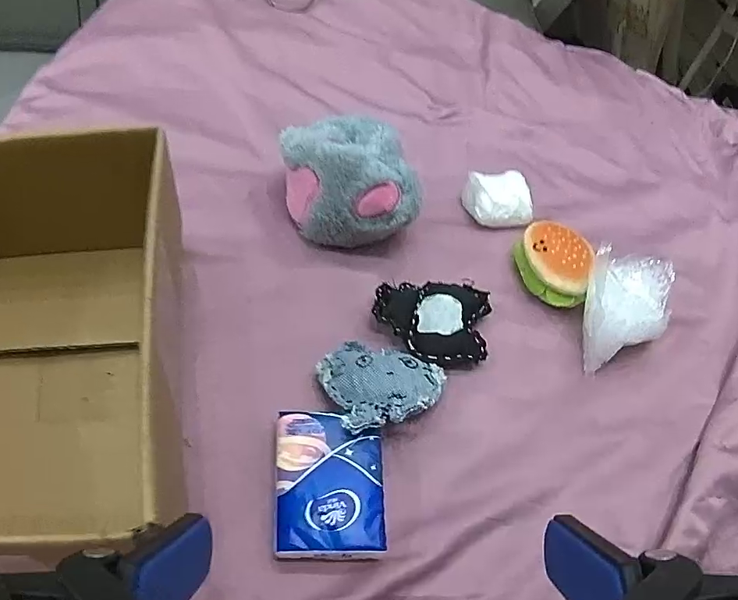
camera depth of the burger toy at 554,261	34.8 cm
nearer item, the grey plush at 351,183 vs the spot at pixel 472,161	The grey plush at 351,183
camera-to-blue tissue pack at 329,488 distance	25.8 cm
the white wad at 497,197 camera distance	38.7 cm
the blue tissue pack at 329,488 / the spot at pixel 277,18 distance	45.4 cm
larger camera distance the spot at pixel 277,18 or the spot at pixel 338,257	The spot at pixel 277,18
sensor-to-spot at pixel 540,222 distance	37.3 cm
